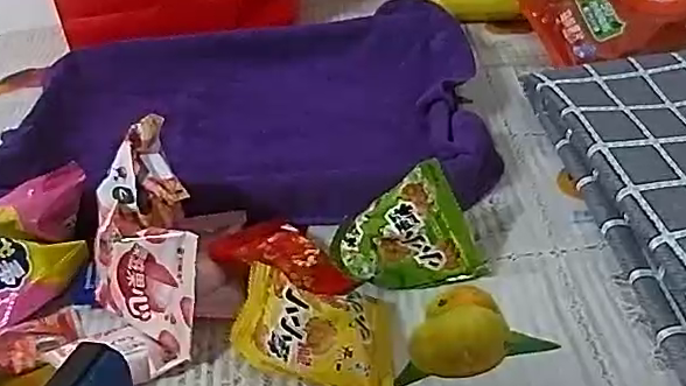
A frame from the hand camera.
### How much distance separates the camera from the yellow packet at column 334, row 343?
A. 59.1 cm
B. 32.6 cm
B

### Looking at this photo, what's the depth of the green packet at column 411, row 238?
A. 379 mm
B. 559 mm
A

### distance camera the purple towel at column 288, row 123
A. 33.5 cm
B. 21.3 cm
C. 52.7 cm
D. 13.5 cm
C

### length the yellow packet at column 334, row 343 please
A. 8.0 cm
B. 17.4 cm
A

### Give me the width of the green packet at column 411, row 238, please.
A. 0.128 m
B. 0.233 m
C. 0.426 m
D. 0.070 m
D

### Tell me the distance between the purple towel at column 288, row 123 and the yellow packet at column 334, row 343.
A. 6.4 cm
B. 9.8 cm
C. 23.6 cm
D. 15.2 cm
C

